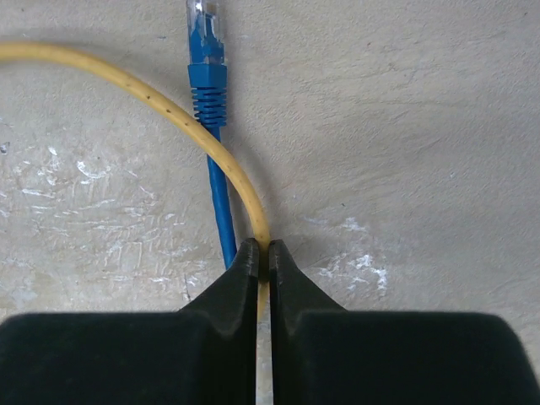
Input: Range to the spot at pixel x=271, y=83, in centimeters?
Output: 14.0 cm.
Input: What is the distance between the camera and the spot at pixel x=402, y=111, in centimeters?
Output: 14.2 cm.
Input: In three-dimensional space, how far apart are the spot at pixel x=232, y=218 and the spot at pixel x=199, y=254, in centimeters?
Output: 2.3 cm.
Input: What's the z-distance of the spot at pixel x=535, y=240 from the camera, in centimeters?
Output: 15.6 cm.
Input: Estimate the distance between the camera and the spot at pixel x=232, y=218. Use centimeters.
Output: 15.2 cm.
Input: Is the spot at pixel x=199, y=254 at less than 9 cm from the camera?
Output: No.
